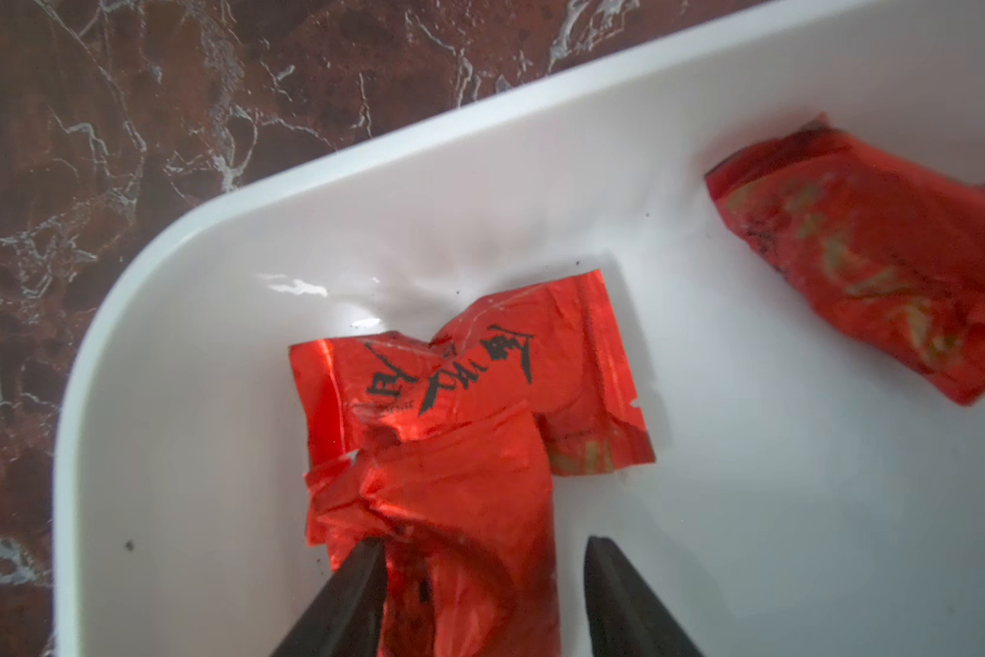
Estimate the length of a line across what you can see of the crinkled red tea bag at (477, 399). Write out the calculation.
True size ≈ 9.0 cm
Endpoints: (309, 438), (628, 365)
Size in the image = √((628 − 309)² + (438 − 365)²) = 327 px
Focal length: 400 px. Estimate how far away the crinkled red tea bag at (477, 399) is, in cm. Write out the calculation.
Depth = focal length × true size ÷ size in the image = 400 × 9.0 ÷ 327 = 11.0 cm
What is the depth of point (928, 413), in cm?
11.1
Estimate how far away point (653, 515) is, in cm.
12.1
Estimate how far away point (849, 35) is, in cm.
7.5
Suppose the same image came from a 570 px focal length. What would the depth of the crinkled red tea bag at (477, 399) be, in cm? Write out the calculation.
Depth = focal length × true size ÷ size in the image = 570 × 9.0 ÷ 327 = 15.7 cm
